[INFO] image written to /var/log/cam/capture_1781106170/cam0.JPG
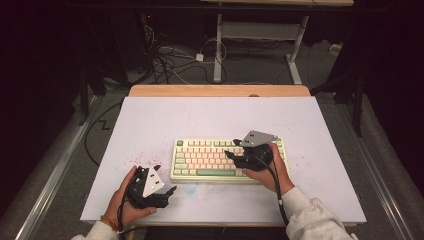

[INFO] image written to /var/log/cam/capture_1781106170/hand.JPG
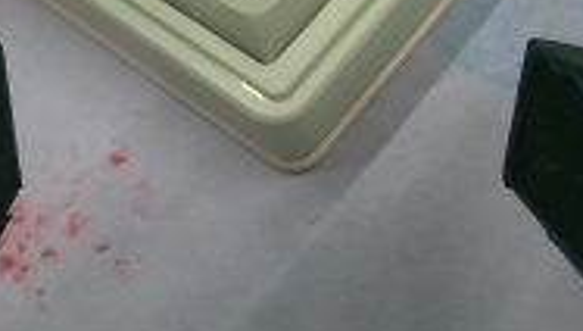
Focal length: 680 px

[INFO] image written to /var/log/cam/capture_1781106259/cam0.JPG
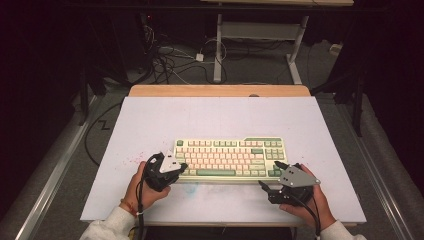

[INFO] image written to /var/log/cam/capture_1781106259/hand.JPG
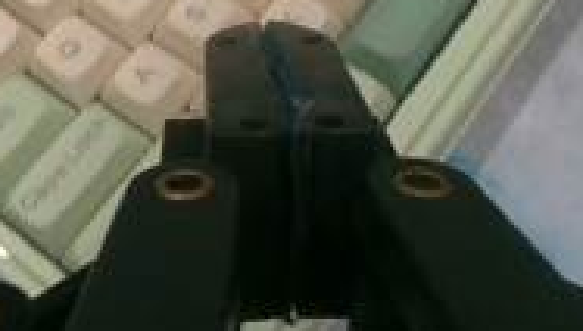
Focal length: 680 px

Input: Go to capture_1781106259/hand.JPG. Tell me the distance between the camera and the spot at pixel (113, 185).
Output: 14.0 cm
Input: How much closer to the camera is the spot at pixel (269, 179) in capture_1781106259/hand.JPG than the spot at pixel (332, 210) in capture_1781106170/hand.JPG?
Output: 4.9 cm
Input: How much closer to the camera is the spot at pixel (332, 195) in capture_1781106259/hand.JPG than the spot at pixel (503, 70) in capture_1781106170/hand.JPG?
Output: 5.3 cm
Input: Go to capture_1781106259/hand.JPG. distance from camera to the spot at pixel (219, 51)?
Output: 10.6 cm
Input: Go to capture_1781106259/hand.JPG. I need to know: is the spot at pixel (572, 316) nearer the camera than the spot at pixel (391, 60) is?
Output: yes
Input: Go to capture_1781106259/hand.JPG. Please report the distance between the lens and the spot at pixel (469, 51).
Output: 15.1 cm
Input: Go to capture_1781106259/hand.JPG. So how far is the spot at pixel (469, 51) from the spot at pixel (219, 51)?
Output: 6.8 cm
